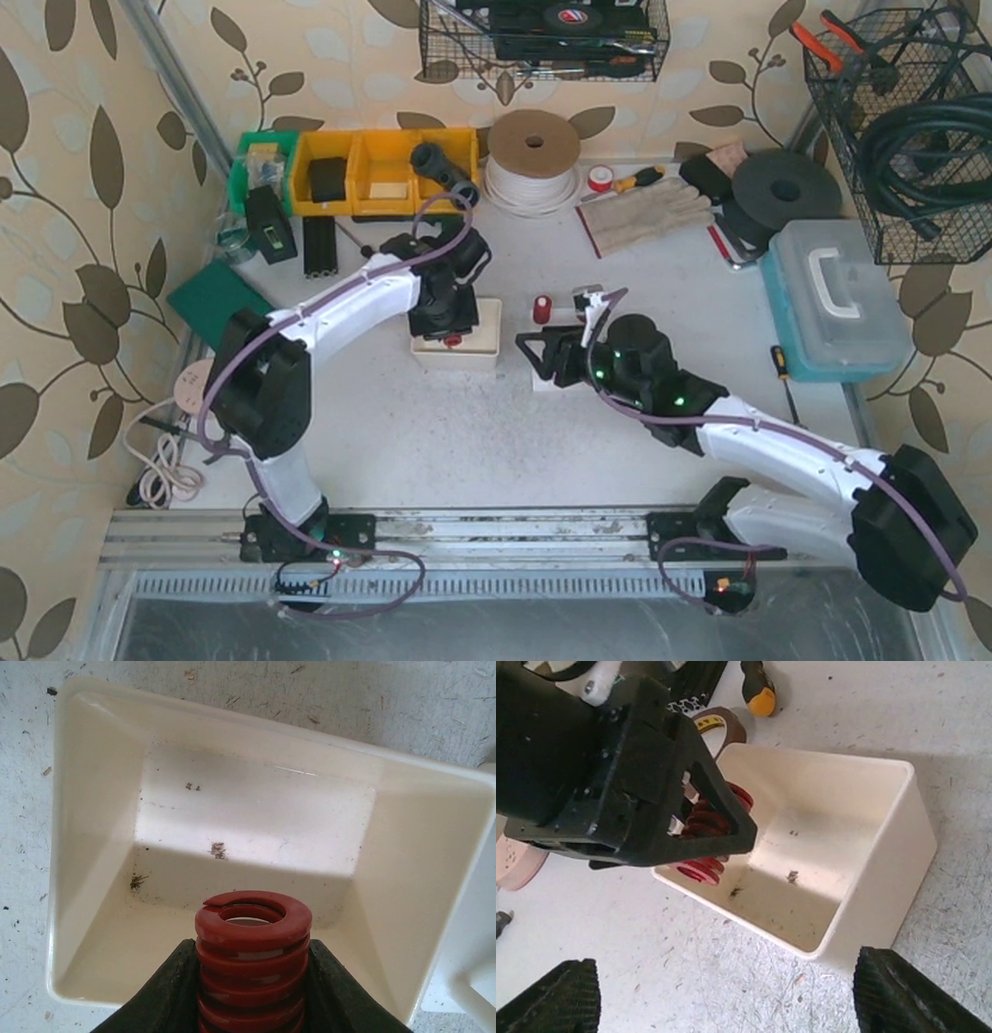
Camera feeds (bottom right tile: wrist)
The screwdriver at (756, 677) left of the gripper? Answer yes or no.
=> no
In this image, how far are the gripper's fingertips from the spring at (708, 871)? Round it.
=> 14 centimeters
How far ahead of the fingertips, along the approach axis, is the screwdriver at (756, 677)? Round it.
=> 39 centimeters
